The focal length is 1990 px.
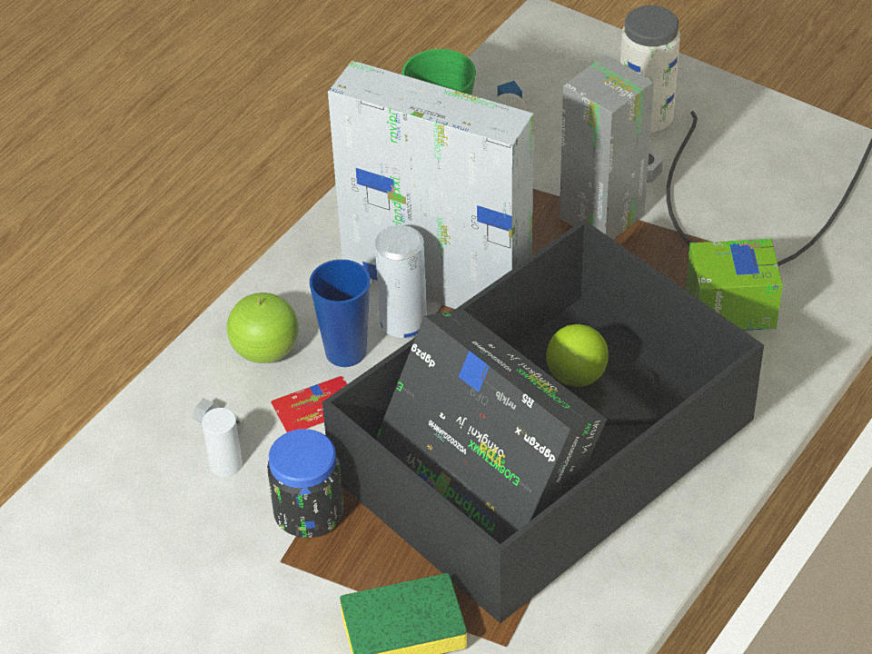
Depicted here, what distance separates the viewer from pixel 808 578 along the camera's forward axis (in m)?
1.401

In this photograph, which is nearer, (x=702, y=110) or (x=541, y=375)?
(x=541, y=375)

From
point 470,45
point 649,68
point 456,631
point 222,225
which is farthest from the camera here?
point 470,45

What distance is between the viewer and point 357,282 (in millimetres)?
2178

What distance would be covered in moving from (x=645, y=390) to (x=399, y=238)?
0.314 meters

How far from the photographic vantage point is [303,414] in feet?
7.107

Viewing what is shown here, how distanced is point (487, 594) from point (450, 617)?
0.045m

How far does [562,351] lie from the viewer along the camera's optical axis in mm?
2124

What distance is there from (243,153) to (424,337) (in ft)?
4.927

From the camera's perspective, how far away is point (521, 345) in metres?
2.221

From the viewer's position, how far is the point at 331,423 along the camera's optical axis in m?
2.030

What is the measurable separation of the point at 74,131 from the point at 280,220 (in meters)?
0.443

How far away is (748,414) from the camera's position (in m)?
2.125

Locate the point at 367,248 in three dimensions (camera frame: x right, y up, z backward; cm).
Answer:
(-7.8, 8.9, -225.9)

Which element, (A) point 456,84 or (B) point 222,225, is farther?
(B) point 222,225

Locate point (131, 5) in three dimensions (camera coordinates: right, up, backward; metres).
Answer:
(-0.573, 0.604, -3.738)

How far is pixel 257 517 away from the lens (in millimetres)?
2074
